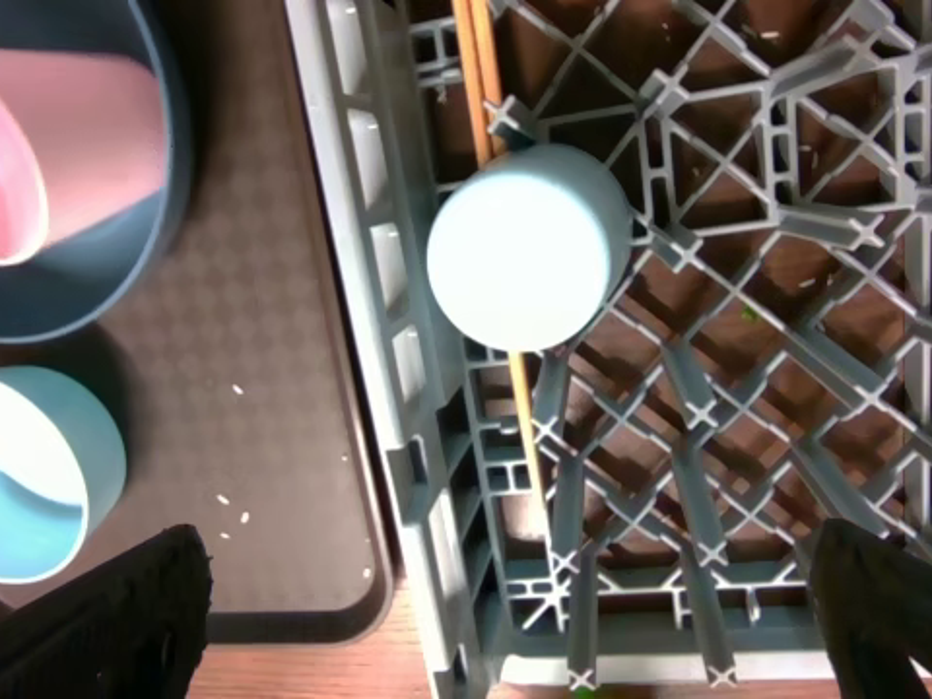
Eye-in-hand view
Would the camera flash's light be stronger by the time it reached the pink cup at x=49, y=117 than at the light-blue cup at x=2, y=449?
Yes.

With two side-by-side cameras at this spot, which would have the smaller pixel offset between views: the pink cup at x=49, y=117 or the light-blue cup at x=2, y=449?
The light-blue cup.

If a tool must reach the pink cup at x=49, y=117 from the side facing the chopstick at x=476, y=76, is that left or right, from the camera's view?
Right.

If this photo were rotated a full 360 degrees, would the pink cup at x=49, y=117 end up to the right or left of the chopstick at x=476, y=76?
Left.

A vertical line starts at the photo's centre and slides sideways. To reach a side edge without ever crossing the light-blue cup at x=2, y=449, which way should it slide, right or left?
Right.

